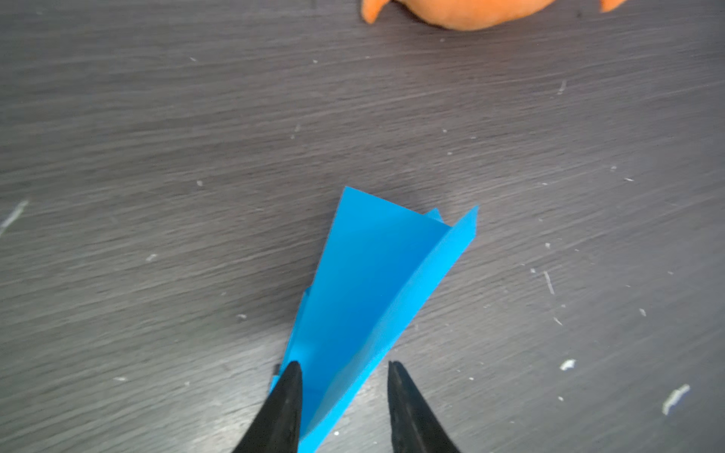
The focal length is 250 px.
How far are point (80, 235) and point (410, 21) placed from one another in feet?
0.724

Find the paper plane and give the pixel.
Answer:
(364, 282)

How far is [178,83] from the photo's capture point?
13.6 cm

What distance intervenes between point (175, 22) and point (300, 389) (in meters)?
0.181

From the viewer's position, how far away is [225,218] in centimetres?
13.8

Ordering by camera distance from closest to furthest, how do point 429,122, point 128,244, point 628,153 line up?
1. point 128,244
2. point 429,122
3. point 628,153

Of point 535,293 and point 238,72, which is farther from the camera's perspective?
point 535,293

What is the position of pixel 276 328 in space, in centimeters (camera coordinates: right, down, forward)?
(-4.0, 5.2, 14.1)

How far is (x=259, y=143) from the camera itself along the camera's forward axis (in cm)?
14.3

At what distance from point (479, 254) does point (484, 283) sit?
18 mm

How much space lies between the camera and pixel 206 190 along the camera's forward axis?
136 mm

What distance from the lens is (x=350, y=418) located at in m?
0.148

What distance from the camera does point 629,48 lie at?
20.9 cm

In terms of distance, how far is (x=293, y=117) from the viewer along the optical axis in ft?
0.485

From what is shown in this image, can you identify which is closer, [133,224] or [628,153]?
[133,224]

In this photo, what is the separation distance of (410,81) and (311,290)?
0.139 meters

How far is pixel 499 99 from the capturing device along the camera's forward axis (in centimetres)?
18.0

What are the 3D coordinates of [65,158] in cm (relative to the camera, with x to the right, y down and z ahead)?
(-13.8, -3.2, 12.3)
